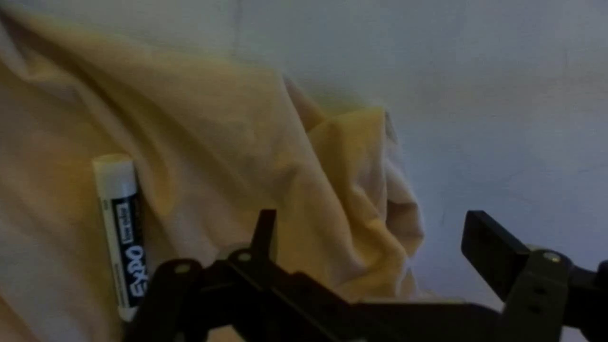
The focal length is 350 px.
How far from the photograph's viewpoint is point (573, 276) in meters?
0.109

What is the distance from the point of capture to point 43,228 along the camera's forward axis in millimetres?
189

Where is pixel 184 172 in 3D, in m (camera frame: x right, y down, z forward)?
(-0.062, 0.000, 0.179)

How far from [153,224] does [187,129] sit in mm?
59

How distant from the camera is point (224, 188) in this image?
0.183 metres

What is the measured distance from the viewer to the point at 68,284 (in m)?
0.196

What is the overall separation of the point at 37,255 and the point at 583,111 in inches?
11.87

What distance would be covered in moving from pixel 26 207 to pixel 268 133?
0.137m

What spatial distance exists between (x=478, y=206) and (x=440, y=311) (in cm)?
12.5

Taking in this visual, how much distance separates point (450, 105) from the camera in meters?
0.182

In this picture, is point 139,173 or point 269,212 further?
point 139,173

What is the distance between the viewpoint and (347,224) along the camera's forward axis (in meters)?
0.182

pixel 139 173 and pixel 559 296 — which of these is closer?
pixel 559 296

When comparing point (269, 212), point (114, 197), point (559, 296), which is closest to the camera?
point (559, 296)

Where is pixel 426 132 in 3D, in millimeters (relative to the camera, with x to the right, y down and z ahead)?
(64, -22, 186)

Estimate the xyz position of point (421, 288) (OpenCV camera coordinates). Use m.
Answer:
(0.071, 0.071, 0.215)

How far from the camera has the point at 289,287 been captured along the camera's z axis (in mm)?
92

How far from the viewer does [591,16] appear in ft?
0.551

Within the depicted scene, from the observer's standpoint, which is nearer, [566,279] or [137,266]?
[566,279]

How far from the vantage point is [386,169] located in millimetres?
181

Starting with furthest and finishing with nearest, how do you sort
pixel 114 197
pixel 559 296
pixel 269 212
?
1. pixel 114 197
2. pixel 269 212
3. pixel 559 296

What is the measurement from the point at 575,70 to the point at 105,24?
0.766ft

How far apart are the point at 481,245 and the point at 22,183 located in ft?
0.744
